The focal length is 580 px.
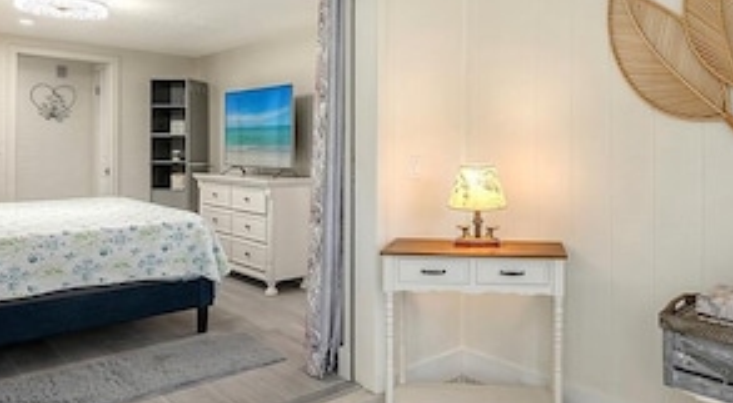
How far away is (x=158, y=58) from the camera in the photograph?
22.4ft

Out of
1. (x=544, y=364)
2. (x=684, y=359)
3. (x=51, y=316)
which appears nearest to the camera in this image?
(x=684, y=359)

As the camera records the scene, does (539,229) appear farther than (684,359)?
Yes

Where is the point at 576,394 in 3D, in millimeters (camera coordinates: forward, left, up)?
(2603, -994, -884)

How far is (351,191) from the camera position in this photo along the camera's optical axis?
9.66 feet

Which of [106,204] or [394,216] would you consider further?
[106,204]

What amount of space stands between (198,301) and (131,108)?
3.30 m

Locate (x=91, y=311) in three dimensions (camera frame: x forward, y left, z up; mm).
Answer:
(3825, 1516, -611)

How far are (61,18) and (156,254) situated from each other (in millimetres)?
2430

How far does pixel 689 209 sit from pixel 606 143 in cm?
46

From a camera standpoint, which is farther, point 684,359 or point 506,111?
point 506,111

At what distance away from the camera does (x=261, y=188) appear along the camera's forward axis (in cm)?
518

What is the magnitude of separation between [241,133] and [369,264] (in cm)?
357

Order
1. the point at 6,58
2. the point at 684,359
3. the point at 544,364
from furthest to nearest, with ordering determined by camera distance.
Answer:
the point at 6,58, the point at 544,364, the point at 684,359

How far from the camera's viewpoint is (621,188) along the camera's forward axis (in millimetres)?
2340

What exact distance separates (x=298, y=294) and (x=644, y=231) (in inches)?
130

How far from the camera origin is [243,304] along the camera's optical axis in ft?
15.7

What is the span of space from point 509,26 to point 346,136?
3.24ft

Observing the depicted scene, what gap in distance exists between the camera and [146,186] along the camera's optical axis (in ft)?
22.5

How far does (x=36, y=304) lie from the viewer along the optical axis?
3626 millimetres

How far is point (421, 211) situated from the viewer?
2.97 m

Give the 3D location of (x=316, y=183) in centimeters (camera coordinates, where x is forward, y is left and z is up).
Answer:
(315, 22, 11)

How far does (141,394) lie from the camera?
3.20 metres
